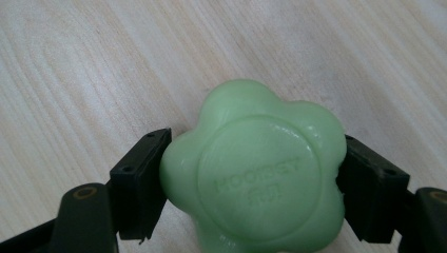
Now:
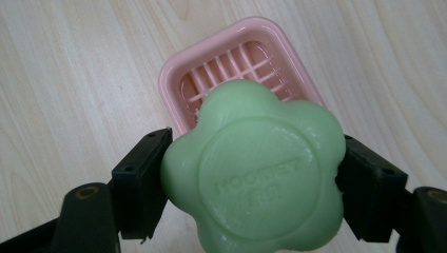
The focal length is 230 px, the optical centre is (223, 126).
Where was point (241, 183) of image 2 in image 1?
moved
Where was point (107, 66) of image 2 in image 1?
out of view
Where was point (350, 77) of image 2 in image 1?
out of view
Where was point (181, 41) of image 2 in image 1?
out of view
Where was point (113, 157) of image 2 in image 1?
out of view
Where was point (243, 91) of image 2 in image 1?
moved
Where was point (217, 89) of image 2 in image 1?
moved
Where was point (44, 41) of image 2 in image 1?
out of view
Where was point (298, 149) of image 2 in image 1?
moved
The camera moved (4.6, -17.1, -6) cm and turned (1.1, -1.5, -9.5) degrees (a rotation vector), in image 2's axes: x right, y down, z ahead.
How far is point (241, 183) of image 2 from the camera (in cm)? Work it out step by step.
Same point in image 1: it moved, so can't triangulate
Depth: about 7.0 cm
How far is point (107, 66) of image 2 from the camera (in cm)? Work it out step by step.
Same point in image 1: out of view, so can't triangulate
Depth: about 17.6 cm
